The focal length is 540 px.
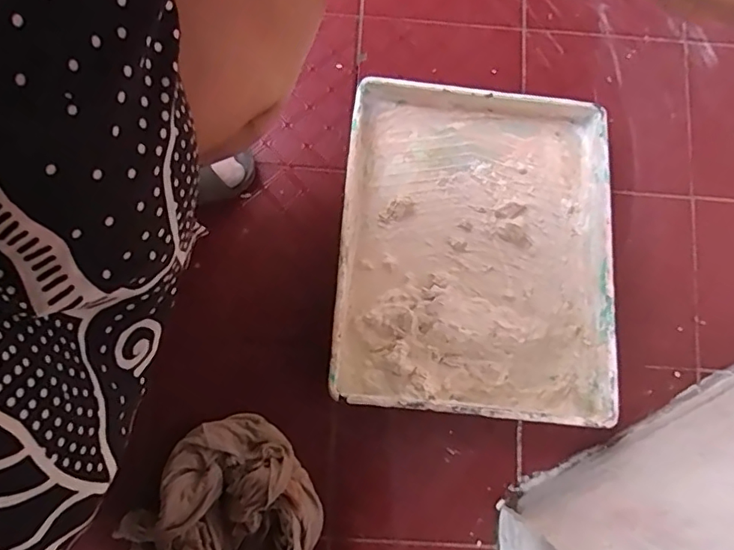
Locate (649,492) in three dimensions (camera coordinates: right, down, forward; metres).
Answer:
(0.241, 0.186, 0.476)

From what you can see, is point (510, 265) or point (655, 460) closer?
point (655, 460)

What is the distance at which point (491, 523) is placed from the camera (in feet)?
1.919

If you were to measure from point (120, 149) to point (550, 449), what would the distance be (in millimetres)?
569

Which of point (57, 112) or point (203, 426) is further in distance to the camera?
point (203, 426)

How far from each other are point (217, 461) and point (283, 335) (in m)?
0.155

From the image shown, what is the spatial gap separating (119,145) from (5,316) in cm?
8.0

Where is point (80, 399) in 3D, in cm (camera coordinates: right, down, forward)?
(-12.6, 5.4, 23.0)

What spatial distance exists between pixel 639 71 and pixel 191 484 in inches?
27.54

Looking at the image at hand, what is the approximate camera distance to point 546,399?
598mm

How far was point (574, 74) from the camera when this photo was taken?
2.223 ft

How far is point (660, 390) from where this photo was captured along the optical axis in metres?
0.628

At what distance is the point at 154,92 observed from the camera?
0.226 metres

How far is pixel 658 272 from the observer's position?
654 millimetres

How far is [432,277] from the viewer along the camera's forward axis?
597 mm

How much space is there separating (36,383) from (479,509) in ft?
1.645

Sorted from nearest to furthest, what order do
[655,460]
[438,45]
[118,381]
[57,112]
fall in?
[57,112], [118,381], [655,460], [438,45]

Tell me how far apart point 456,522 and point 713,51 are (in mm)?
639

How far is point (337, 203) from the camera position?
0.629 meters

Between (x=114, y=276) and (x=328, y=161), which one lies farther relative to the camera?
(x=328, y=161)

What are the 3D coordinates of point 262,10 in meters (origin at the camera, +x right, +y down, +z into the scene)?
(-0.055, -0.139, 0.284)

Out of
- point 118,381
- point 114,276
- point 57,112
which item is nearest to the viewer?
point 57,112

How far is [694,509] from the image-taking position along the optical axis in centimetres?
42.2
